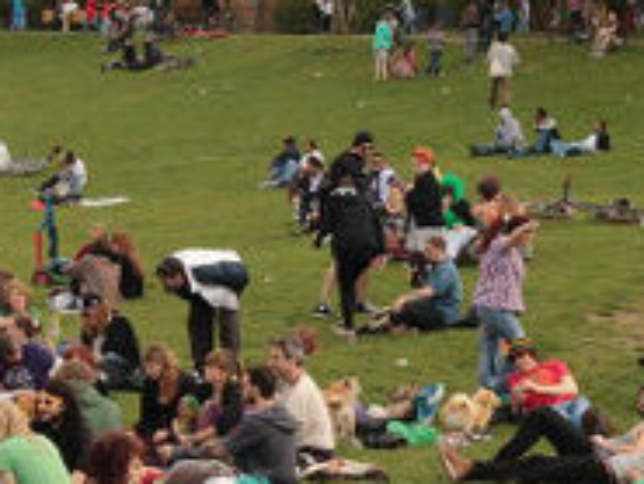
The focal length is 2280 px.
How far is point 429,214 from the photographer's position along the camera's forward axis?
26.8 m

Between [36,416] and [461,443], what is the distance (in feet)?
12.8

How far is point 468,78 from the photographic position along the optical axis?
172 feet

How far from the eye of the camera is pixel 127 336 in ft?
70.2

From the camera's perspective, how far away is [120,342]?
21377mm

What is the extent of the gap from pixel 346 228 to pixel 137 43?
3900cm

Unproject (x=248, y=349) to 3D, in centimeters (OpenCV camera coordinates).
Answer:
(-76, 113, 2390)

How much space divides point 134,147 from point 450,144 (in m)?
7.23

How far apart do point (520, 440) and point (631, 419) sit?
369 centimetres

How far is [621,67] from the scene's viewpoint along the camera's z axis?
5189cm

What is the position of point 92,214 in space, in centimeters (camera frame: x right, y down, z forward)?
(-360, -43, 3636)

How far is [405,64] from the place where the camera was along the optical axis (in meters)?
54.9

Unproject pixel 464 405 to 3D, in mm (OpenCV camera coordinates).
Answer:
(1211, 1388, 19255)

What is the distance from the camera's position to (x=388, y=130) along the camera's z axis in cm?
4689

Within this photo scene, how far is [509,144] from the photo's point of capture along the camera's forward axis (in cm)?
4078

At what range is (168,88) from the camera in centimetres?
5645
